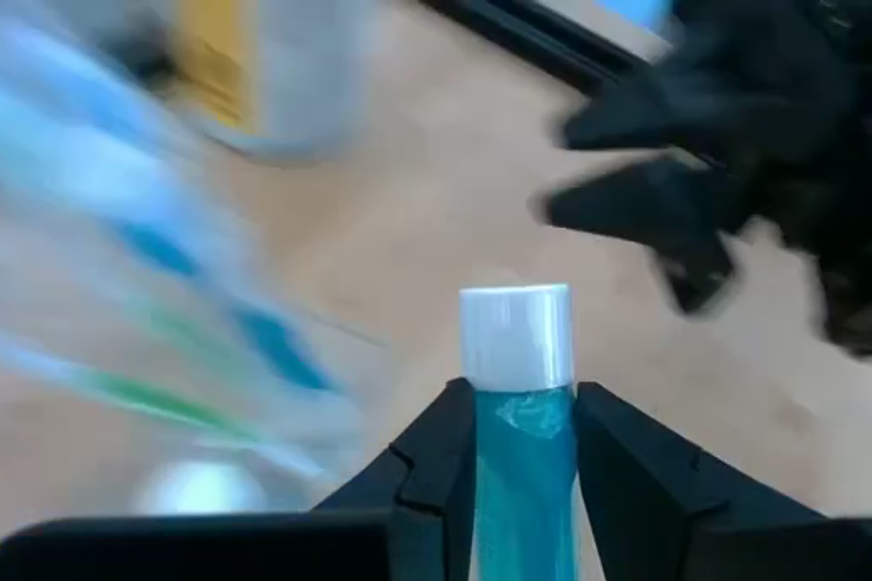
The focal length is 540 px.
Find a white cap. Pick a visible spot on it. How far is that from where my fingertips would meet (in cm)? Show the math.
Where the fingertips would meet: at (526, 401), depth ≈ 11.0 cm
White cap: at (518, 332), depth ≈ 10.1 cm
Forward = object depth - fingertip depth = 10.1 - 11.0 = -0.9 cm
Right of the fingertips ≈ -0.2 cm
Down from the fingertips ≈ -1.4 cm
Straight-line distance = √(forward² + right² + down²) = √((-0.9)² + (-0.2)² + (-1.4)²) = 1.7 cm
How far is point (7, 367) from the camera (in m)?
0.236
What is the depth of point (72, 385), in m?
0.239
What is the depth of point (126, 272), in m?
0.276
